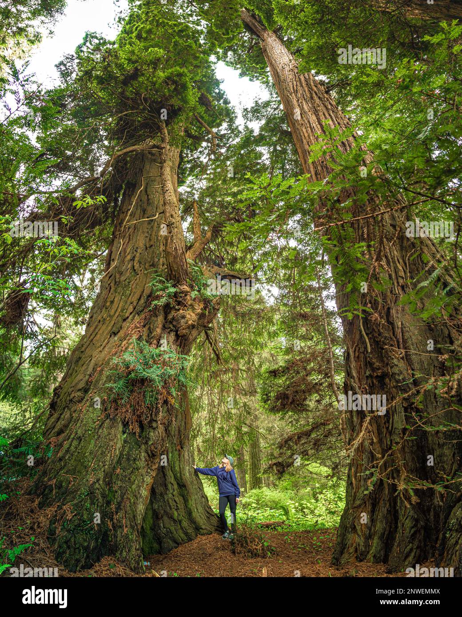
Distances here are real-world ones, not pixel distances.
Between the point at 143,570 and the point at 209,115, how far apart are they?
31.1 feet

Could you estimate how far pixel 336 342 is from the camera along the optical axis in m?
7.07

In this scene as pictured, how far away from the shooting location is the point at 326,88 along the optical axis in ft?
20.3

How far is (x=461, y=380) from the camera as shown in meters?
2.74

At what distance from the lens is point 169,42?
20.3ft

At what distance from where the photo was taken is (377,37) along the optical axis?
4.50 m

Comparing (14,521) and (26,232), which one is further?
(26,232)

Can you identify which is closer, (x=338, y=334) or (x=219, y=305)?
(x=219, y=305)

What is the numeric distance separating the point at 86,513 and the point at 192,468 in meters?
2.44

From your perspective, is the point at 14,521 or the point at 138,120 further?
the point at 138,120

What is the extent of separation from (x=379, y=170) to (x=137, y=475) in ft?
12.2

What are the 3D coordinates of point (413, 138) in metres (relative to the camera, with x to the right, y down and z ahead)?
(1.19, -1.11, 2.14)

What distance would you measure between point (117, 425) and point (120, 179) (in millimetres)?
5574

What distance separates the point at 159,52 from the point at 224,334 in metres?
5.93

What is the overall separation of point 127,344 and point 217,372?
2.64 metres

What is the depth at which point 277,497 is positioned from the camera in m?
10.5

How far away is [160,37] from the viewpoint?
612 centimetres

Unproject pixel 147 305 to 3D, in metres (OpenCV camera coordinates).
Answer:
(-1.24, -0.04, 4.88)

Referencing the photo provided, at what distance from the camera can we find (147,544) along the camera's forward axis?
431cm

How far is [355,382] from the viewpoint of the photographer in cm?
388

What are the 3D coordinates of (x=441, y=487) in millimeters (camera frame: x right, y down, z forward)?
(1710, 1454, 2668)

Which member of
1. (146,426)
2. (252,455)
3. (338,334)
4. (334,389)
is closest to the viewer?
(146,426)

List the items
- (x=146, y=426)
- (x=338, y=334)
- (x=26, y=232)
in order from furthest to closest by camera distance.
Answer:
1. (x=338, y=334)
2. (x=26, y=232)
3. (x=146, y=426)
